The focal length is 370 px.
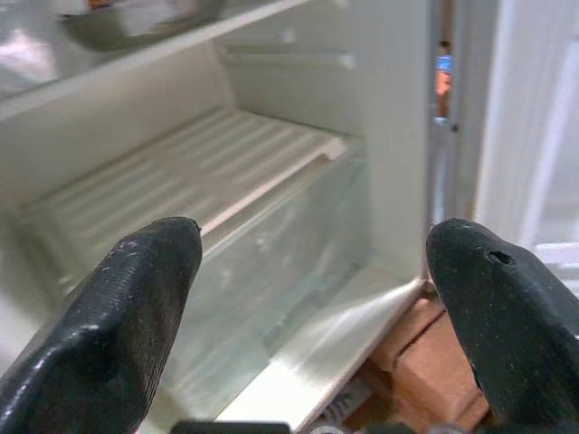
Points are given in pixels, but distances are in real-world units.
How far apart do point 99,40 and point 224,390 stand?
0.393 metres

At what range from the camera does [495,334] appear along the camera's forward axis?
0.074 meters

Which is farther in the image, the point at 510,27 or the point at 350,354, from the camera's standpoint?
the point at 350,354

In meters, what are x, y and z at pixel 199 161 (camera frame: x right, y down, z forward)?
(-0.113, -0.066, 0.449)

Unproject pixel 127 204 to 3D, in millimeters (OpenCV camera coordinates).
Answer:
(-181, -12, 402)

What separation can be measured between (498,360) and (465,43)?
0.339 metres

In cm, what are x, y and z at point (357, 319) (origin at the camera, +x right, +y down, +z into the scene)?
(9.3, 14.8, 52.8)

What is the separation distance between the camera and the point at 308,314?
53.6 centimetres

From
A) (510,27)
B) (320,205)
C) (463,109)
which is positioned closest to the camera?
(510,27)

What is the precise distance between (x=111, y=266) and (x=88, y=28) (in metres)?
0.251

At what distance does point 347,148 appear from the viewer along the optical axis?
0.460 meters

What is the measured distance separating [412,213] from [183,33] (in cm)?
35.6

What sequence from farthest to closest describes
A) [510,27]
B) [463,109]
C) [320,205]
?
[320,205], [463,109], [510,27]

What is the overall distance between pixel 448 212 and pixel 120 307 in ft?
1.499

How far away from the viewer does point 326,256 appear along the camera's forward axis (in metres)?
0.522

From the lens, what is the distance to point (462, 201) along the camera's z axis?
43.4 cm

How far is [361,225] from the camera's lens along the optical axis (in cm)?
55.9

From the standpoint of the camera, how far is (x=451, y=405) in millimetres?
468

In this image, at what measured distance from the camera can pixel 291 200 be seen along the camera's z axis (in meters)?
0.423

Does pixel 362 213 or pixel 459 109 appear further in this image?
pixel 362 213

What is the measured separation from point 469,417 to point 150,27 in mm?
568

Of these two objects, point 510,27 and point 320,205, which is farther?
point 320,205

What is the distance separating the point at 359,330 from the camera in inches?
20.25
